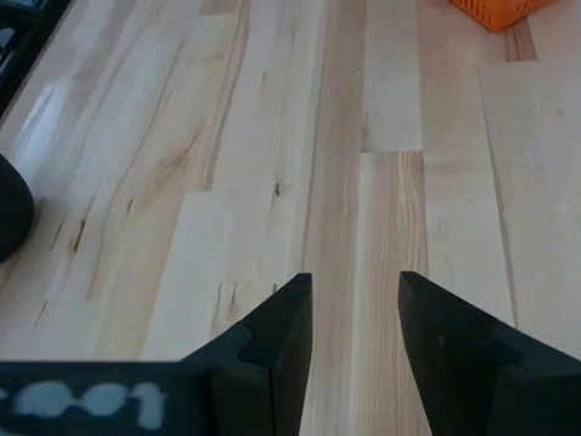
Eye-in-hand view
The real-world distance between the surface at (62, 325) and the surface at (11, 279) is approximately 0.067m.
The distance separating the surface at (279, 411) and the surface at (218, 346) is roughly 0.014m.
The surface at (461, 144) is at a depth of 0.261m.
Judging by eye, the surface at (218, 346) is 0.067m from the camera.
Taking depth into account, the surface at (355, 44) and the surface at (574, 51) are 0.169m apart.
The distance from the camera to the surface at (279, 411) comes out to 0.061m.
